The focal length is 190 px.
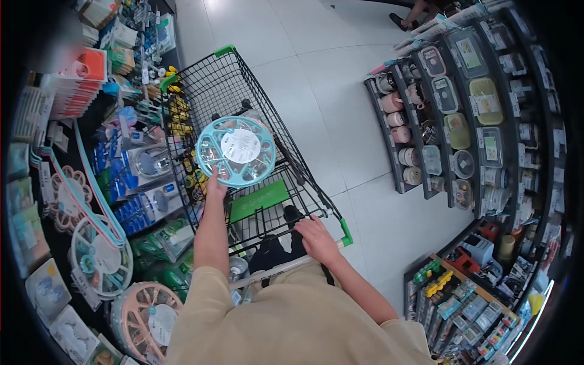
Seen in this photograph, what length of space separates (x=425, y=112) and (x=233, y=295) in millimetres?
1800

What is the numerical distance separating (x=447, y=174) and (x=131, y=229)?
1.71 meters

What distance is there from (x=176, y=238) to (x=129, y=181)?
1.107 ft

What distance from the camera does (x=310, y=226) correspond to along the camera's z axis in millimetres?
522

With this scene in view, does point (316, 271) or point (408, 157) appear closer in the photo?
point (316, 271)

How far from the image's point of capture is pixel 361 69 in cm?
129.6

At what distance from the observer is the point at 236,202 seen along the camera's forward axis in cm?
83.0

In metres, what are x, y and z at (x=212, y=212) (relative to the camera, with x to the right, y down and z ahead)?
(-0.238, 0.072, 0.510)

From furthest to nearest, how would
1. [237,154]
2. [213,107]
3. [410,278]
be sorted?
1. [410,278]
2. [213,107]
3. [237,154]

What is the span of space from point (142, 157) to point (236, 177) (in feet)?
1.45

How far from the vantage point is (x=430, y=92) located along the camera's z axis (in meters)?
0.75

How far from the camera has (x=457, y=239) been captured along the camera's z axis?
187.7cm

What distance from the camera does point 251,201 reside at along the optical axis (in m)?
0.79

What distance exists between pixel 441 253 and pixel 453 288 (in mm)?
776

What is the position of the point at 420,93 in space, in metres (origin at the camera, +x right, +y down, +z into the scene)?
(0.834, -0.617, 0.896)

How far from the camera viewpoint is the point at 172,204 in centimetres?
72.0

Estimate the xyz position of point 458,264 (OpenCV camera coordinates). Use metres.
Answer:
(2.022, 0.938, 1.449)

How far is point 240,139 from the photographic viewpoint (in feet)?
2.47

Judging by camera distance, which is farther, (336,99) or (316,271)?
(336,99)

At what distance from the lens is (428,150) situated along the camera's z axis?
1.01 metres

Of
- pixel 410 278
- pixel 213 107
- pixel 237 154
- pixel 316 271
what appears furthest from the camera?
pixel 410 278

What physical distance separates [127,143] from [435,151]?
1.77 m
